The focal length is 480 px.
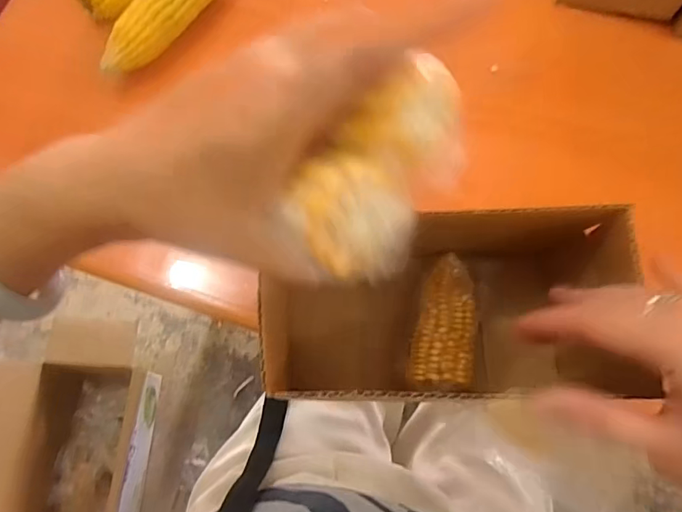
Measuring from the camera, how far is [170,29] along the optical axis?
0.448 metres

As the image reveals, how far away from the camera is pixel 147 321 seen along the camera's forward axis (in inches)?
42.38

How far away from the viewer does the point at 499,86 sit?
49.9cm

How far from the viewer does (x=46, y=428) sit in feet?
2.948

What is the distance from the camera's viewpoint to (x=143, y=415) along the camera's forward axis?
0.942 m

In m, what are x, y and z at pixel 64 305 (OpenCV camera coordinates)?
(-0.641, 0.114, 1.059)

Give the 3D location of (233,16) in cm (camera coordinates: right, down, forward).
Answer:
(-11.3, -24.7, 48.6)

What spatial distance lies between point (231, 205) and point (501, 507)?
450 millimetres

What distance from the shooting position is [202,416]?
1.038 meters

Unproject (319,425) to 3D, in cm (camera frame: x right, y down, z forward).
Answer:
(-2.5, 17.7, 50.6)

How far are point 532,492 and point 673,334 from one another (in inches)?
15.15

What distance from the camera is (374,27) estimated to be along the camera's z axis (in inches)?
19.72

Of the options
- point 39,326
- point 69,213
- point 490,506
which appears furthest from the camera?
point 39,326

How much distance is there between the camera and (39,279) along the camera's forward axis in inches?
8.63

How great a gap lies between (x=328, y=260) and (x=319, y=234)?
0.036 ft

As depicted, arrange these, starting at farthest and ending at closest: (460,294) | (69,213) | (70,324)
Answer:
(70,324)
(460,294)
(69,213)

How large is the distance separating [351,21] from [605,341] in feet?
1.334

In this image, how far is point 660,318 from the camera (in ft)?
0.738

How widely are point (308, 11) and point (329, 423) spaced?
17.01 inches

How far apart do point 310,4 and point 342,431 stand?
0.451m

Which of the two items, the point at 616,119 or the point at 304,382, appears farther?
the point at 616,119

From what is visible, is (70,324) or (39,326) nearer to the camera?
(70,324)

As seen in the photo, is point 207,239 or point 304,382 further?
point 304,382
